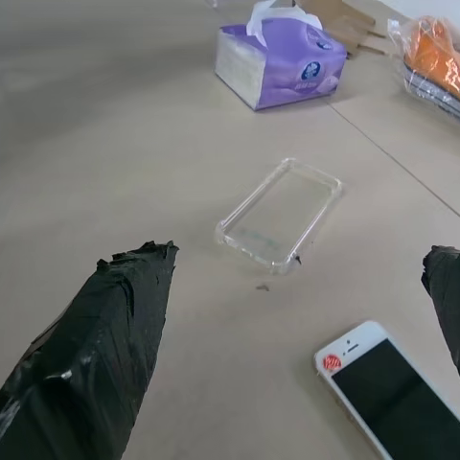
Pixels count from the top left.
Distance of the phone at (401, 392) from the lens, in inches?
About 8.6 inches from the camera.
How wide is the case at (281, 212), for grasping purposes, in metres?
0.064 metres
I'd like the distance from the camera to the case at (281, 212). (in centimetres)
The depth is 31.1 centimetres.
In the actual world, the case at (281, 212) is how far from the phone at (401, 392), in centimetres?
The distance is about 15.7 centimetres.
